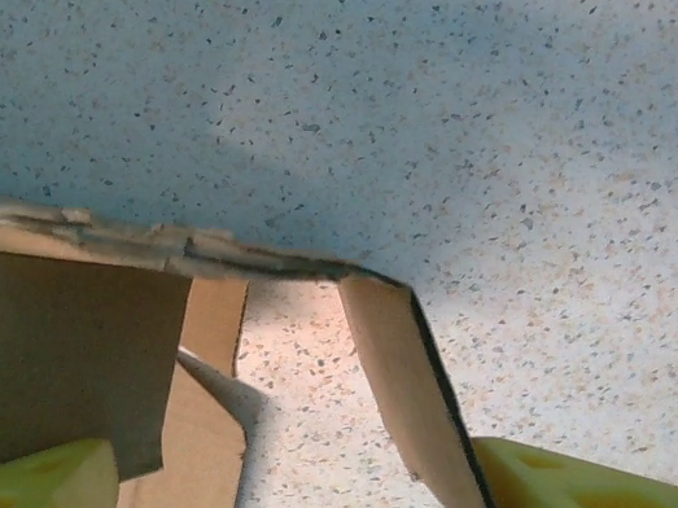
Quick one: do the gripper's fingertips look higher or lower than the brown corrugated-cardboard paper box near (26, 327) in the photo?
lower
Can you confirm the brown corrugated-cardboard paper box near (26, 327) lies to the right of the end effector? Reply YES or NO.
NO
